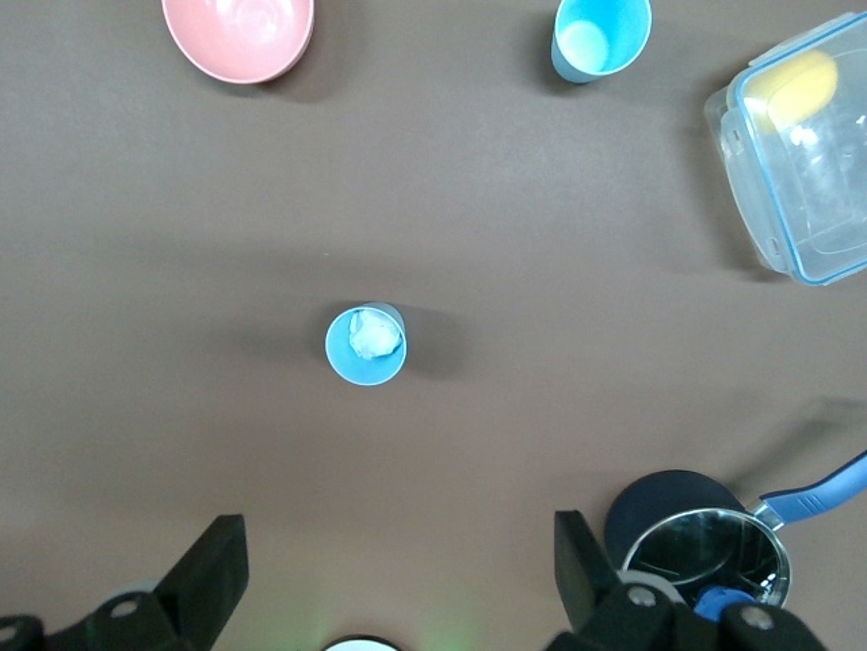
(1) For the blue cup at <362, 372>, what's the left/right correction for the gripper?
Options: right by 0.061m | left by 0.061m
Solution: left by 0.061m
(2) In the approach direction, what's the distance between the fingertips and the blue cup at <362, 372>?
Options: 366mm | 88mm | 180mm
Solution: 366mm
